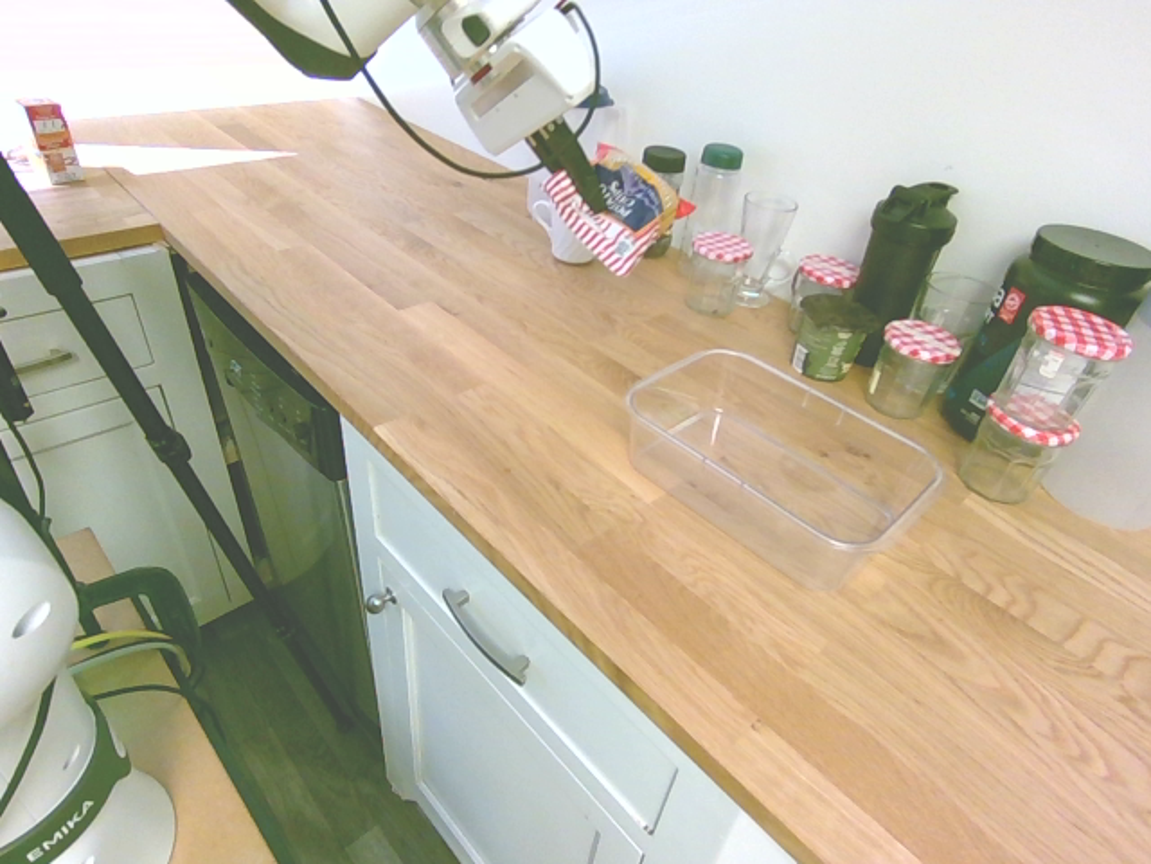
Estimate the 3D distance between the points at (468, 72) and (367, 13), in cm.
13.3
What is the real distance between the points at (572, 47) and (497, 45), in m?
0.064
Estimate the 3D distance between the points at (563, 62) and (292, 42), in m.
0.209
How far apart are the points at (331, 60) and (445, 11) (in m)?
0.116
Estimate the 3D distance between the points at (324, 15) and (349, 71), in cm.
5.0
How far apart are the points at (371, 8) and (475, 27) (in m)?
0.091
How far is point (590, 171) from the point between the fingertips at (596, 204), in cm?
3.3
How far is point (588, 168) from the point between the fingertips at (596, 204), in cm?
3.7
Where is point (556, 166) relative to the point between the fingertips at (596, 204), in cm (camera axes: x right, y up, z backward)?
-4.0, 3.1, 2.1
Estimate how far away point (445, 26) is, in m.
0.605
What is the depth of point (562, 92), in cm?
58.8
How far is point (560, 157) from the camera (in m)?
0.679
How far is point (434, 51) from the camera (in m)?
0.632
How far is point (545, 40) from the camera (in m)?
0.574
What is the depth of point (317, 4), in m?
0.516
